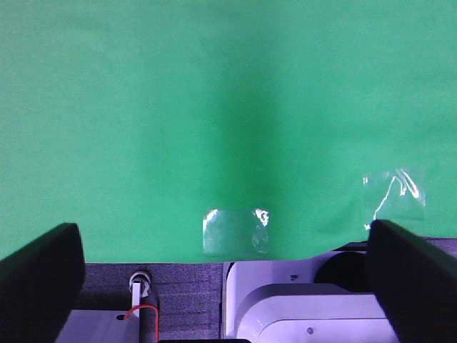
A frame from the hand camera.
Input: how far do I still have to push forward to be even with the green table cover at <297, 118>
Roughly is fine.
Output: Roughly 20 centimetres
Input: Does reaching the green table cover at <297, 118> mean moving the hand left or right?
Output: Right
